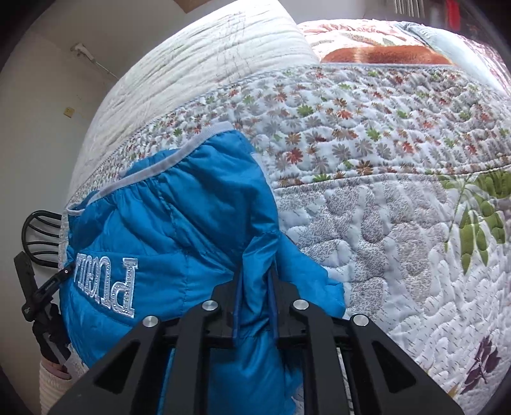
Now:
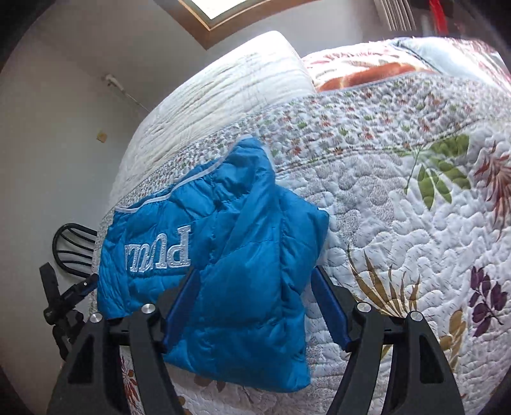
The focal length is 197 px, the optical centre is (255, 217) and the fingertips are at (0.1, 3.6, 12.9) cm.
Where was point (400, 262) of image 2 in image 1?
[419, 353]
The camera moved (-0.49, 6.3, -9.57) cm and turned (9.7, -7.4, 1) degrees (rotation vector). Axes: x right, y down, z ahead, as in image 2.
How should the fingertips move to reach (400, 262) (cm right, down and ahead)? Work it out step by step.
Match in image 1: (419, 353)
Lens distortion: too large to triangulate
Depth by eye ≈ 13.9 cm
Right of the camera ≈ 13.1 cm
Down from the camera ≈ 4.1 cm
From the fingertips = (right, down, depth) - fingertips = (13.1, 4.1, 13.9) - (0.1, 3.6, 12.9) = (13.0, 0.5, 1.0) cm
Between the fingers? no
